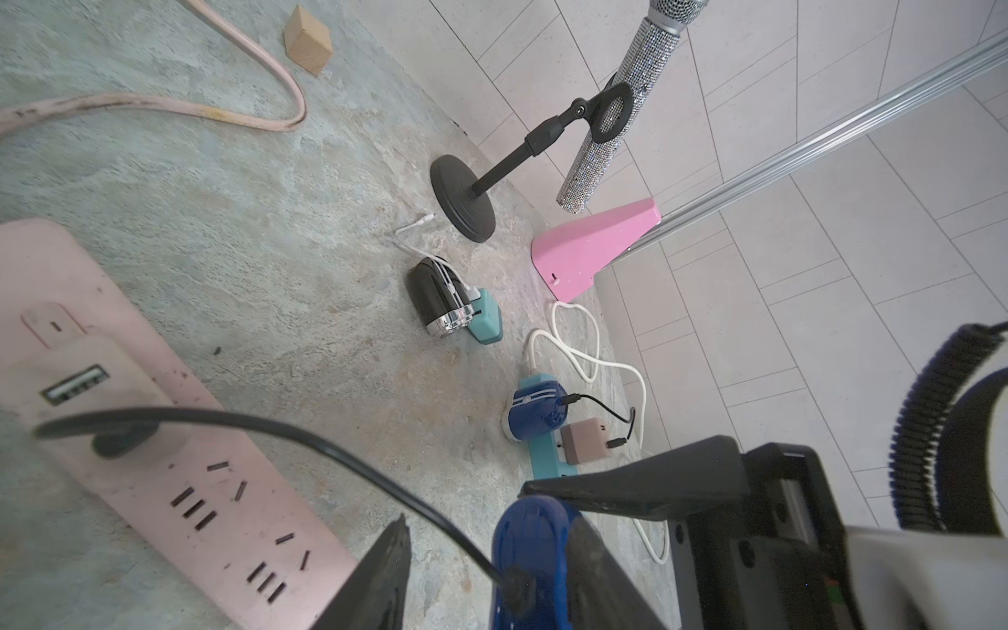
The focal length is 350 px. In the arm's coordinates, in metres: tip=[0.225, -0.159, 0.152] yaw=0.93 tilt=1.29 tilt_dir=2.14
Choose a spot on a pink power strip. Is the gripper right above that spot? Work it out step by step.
Pink power strip: pixel (208, 500)
Going straight down, the gripper lands at: (268, 565)
Offset right in the picture: about -0.034 m
Offset up in the picture: about 0.021 m
Picture right, in the arm's axes = (cos(yaw), sin(yaw)) = (cos(0.93), sin(0.93)) = (0.598, 0.802)
Picture up, in the arm's axes = (-sin(yaw), cos(yaw)) = (-0.802, 0.598)
Move = offset right * picture right + offset up * picture up = -0.034 * (0.598, 0.802) + 0.021 * (-0.802, 0.598) = (-0.037, -0.015) m
New position = tip + move = (0.225, -0.159) + (-0.037, -0.015) = (0.188, -0.174) m
Distance to move = sqrt((-0.037)^2 + (-0.015)^2) = 0.040 m
Lined up (within 0.02 m)? 0.040 >= 0.02, so no
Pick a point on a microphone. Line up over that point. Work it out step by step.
Microphone: pixel (596, 151)
Going straight down, the gripper lands at: (268, 565)
Offset right in the picture: about 0.159 m
Offset up in the picture: about 0.386 m
Picture right, in the arm's axes = (cos(yaw), sin(yaw)) = (cos(0.93), sin(0.93)) = (0.598, 0.802)
Picture up, in the arm's axes = (-sin(yaw), cos(yaw)) = (-0.802, 0.598)
Move = offset right * picture right + offset up * picture up = 0.159 * (0.598, 0.802) + 0.386 * (-0.802, 0.598) = (-0.214, 0.358) m
New position = tip + move = (0.225, -0.159) + (-0.214, 0.358) = (0.011, 0.199) m
Distance to move = sqrt((-0.214)^2 + 0.358^2) = 0.417 m
Lined up before moving (within 0.02 m)? 0.417 >= 0.02, so no
